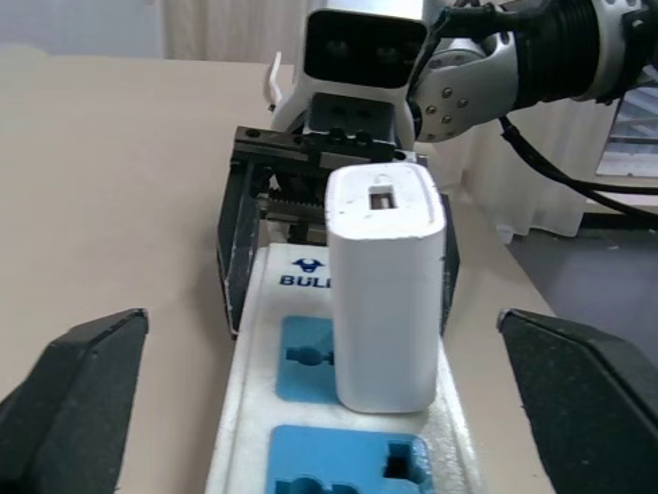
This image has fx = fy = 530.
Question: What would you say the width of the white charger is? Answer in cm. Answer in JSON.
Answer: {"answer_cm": 2.1}

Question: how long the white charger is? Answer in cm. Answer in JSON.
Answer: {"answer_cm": 5.6}

